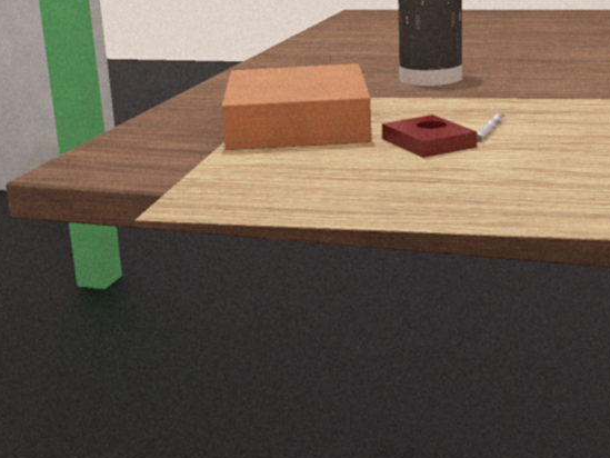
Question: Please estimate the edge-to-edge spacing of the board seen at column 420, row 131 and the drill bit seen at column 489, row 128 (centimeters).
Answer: About 0.6 cm

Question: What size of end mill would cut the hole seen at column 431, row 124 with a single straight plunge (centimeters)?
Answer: About 2.4 cm

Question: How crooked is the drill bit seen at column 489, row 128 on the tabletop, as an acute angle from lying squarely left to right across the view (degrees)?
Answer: About 65°

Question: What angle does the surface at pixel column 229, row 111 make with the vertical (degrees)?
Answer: About 1°

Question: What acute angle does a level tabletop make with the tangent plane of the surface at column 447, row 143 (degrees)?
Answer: About 90°

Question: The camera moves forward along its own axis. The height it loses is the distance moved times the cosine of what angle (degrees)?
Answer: About 69°

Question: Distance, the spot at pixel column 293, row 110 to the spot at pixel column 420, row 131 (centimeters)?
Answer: About 10.1 cm

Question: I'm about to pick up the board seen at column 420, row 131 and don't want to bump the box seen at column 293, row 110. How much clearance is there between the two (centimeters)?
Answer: About 0.9 cm

